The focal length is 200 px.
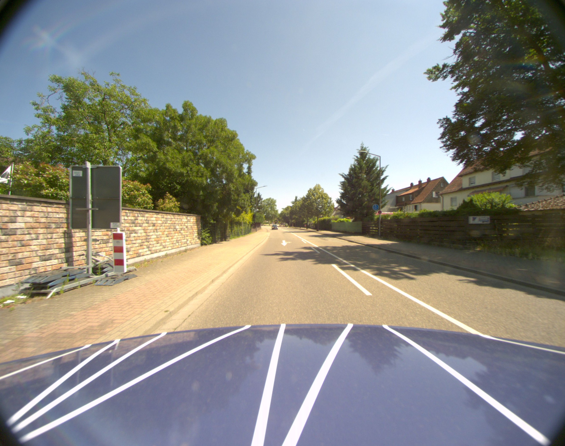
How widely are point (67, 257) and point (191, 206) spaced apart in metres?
9.15

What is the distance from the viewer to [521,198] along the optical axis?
22291mm

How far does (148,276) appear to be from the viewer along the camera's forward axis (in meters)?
6.07

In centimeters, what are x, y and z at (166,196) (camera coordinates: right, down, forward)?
(-691, -167, 1171)

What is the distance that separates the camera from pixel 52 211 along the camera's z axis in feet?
15.5

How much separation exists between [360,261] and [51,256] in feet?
32.0

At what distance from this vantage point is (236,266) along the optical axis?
319 inches

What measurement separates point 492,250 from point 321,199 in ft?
86.3

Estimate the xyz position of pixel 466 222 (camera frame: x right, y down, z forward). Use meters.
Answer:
(9.89, -0.14, 10.71)

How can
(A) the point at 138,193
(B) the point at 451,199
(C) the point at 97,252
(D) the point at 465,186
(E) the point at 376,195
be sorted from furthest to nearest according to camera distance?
(B) the point at 451,199 > (D) the point at 465,186 > (E) the point at 376,195 > (A) the point at 138,193 > (C) the point at 97,252

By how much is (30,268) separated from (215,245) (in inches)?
385

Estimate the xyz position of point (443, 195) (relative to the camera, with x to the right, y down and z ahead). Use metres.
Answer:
(28.26, -5.31, 35.03)

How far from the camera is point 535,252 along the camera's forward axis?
27.9ft

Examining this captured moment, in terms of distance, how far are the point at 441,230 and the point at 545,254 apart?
4.47 m

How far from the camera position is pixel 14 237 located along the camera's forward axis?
4.05 meters

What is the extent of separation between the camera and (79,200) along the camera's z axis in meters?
4.96

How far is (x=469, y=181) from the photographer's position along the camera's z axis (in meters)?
30.3

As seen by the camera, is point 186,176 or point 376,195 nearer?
point 186,176

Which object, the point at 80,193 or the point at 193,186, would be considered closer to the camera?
the point at 80,193

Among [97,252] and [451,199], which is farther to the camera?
[451,199]

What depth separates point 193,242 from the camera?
11.8 m

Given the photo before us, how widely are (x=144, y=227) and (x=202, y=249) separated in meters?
4.66

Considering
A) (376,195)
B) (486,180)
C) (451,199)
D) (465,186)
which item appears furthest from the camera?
(451,199)
